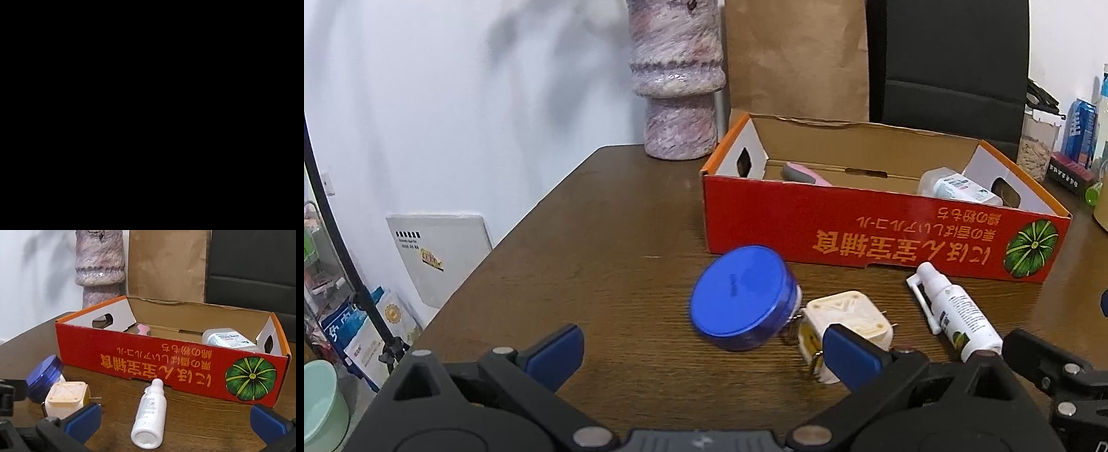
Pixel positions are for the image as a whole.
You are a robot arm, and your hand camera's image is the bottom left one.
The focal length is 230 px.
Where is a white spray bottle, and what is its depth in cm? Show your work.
Pixel: (150, 414)
Edge pixels: (137, 411), (166, 416)
Size in the image = √((166 − 137)² + (416 − 411)²) = 29 px
Actual size ≈ 2.7 cm
Distance from the camera = focal length × actual size ÷ size in the image = 230 × 2.7 ÷ 29 = 21.4 cm
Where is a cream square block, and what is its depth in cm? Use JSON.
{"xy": [66, 396], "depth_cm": 20.6}
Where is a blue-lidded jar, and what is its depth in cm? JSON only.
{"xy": [43, 374], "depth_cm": 22.3}
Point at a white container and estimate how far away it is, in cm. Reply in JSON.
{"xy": [226, 337], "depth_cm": 34.2}
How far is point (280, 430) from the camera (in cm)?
9.2
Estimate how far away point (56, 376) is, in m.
0.235
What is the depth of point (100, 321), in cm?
42.0
